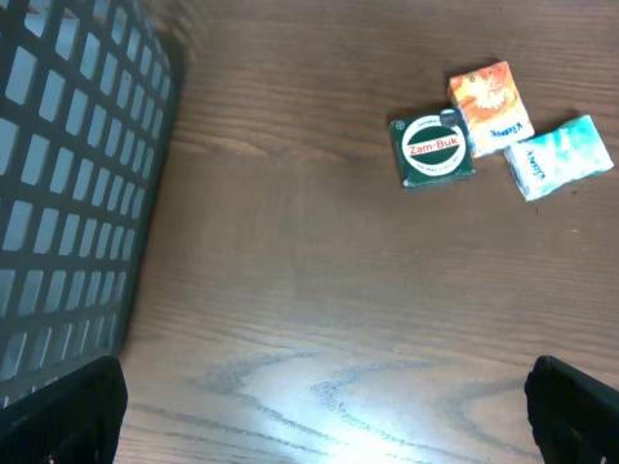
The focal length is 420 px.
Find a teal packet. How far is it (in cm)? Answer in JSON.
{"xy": [564, 155], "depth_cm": 35.4}
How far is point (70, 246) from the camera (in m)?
0.264
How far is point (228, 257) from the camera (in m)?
0.397
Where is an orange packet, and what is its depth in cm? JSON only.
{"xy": [482, 89], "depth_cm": 37.2}
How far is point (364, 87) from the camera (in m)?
0.408
